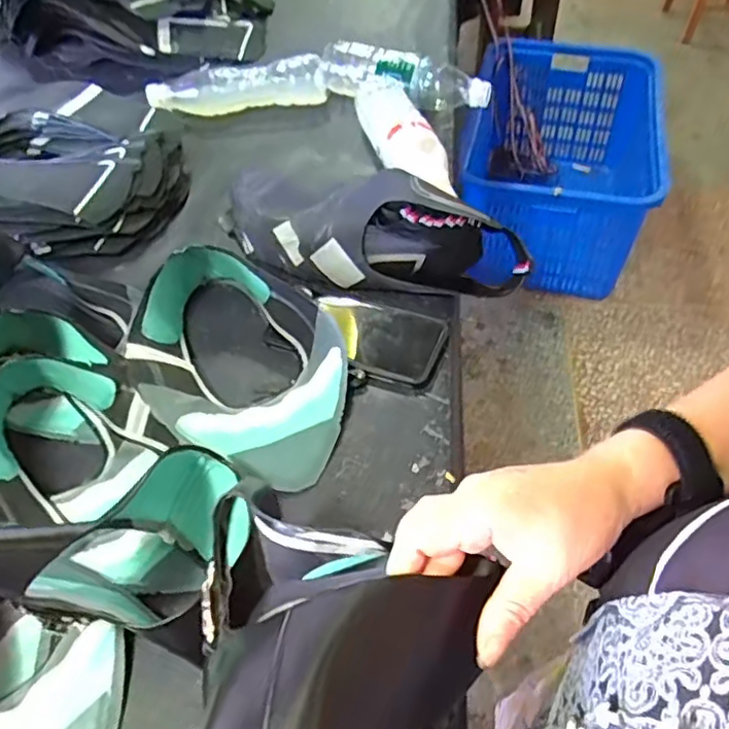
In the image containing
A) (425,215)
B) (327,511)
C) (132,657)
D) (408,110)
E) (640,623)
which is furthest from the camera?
(408,110)

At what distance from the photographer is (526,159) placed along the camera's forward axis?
180.1 centimetres

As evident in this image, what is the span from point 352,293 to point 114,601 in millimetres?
346

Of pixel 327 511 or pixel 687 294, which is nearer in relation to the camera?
pixel 327 511

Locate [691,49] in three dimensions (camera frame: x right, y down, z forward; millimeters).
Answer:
(1147, -1105, 2148)

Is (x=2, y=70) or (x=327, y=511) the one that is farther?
(x=2, y=70)

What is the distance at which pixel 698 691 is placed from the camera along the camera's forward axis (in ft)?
0.701

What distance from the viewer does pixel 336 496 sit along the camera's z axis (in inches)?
20.25

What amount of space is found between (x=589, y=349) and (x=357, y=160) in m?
0.898

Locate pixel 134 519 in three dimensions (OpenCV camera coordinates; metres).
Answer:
(-0.167, 0.113, 0.483)

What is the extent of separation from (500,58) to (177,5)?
1025 mm

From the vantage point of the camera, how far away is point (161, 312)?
60.2cm

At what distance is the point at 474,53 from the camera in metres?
2.016

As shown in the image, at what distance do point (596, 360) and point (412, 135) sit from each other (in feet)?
3.002

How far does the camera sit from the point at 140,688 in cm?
44.0

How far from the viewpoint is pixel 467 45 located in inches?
78.35

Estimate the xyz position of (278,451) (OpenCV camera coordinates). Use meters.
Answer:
(-0.070, 0.072, 0.538)

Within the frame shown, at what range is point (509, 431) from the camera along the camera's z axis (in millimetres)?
1362

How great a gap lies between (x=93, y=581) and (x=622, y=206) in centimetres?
122.6

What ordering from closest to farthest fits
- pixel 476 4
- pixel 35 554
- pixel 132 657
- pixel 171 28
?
pixel 35 554 → pixel 132 657 → pixel 171 28 → pixel 476 4

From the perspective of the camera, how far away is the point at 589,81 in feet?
5.452

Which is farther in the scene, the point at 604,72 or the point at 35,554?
the point at 604,72

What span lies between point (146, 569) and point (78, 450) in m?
0.134
